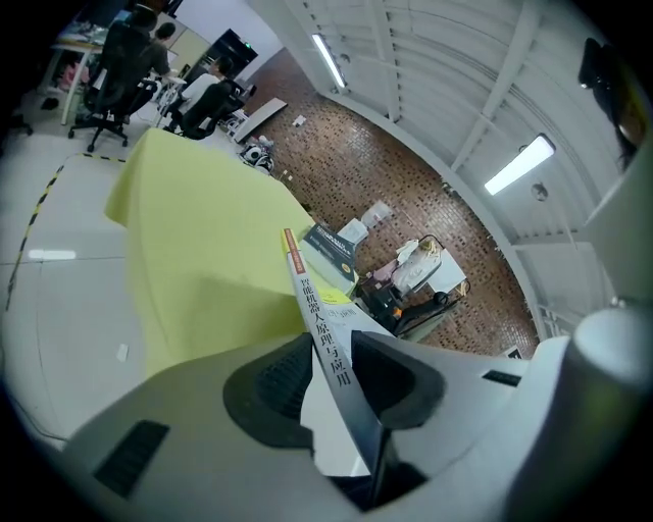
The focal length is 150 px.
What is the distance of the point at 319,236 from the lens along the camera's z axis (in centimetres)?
47.7

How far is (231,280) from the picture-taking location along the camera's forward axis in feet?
0.612

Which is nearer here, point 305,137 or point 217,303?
point 217,303

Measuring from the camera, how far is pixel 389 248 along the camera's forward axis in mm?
2506

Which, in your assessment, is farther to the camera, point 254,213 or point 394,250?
point 394,250

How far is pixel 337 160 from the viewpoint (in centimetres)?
276.6

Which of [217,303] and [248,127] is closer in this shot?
[217,303]

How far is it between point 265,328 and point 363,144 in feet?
11.288

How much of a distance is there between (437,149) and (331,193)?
7.166ft

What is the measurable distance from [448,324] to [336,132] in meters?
4.359

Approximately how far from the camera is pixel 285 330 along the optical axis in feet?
0.666

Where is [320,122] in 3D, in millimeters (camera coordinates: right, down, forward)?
(-172, -3155, 2862)

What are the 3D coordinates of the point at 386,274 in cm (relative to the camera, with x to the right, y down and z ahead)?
(81.4, 21.4, 209.4)

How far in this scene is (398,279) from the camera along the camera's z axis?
6.652ft

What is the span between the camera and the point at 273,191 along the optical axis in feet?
1.809

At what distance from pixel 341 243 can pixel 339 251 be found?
0.078 meters

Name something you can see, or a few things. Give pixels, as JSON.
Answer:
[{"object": "book", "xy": [324, 335]}]

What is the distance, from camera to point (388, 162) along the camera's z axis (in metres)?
2.441
